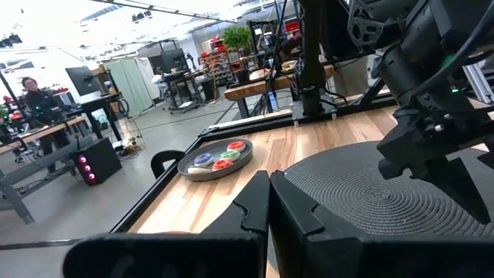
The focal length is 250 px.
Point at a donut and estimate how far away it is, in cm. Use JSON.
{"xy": [237, 146], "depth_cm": 67.1}
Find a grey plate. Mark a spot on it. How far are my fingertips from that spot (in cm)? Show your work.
Where the fingertips would meet: at (272, 185), depth ≈ 11.0 cm
Grey plate: at (217, 147), depth ≈ 73.6 cm
Forward = object depth - fingertip depth = 73.6 - 11.0 = 62.6 cm
Right of the fingertips ≈ -10.3 cm
Down from the fingertips ≈ 0.0 cm
Straight-line distance = sqrt(forward^2 + right^2 + down^2) = sqrt(62.6^2 + (-10.3)^2 + 0.0^2) = 63.4 cm
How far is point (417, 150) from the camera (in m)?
0.262
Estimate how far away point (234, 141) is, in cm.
73.3
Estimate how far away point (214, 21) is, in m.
5.143
